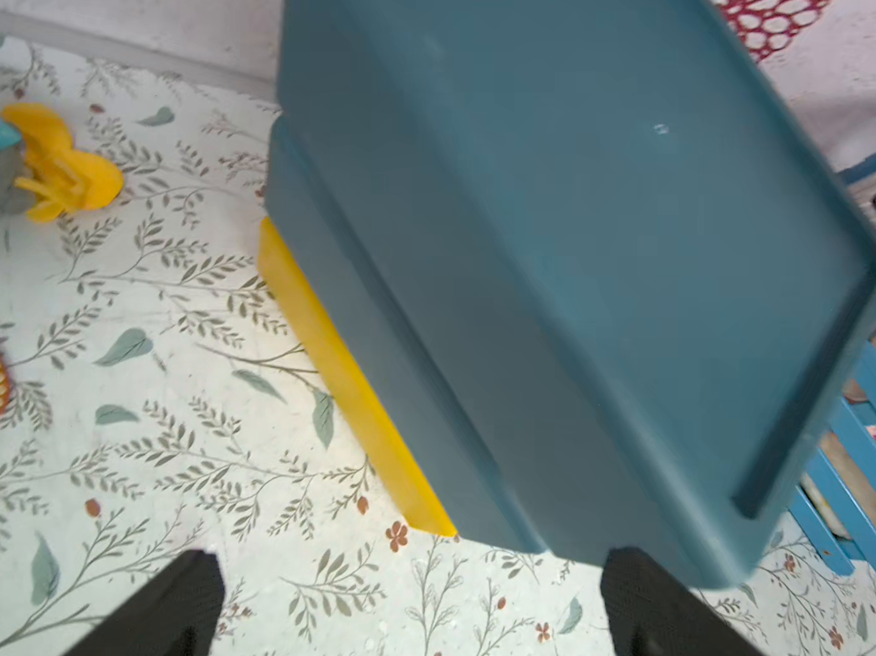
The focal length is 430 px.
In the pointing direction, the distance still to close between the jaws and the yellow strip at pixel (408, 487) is 12.5 cm.
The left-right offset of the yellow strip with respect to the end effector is 0.9 cm to the left.
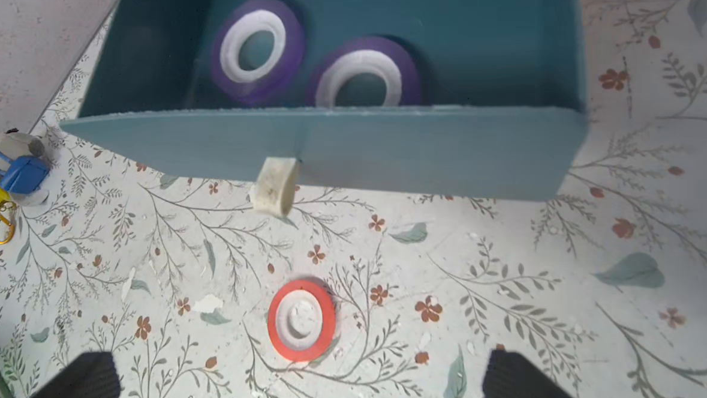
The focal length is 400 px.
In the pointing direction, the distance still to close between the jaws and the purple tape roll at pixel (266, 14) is 15.1 cm.
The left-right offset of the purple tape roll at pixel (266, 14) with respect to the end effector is 1.9 cm to the left.
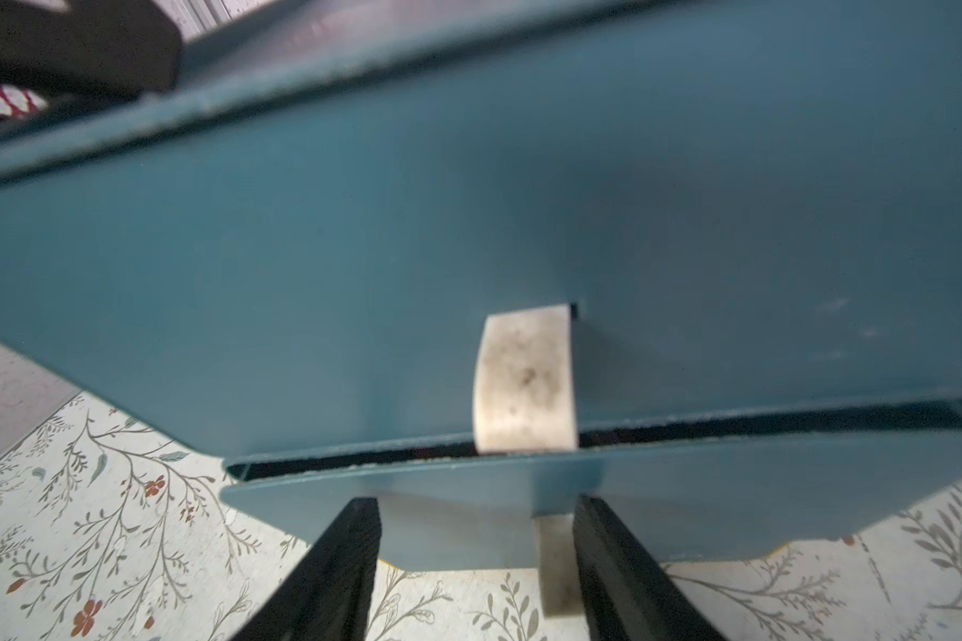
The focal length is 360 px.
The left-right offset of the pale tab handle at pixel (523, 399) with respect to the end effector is 0.6 cm to the right.
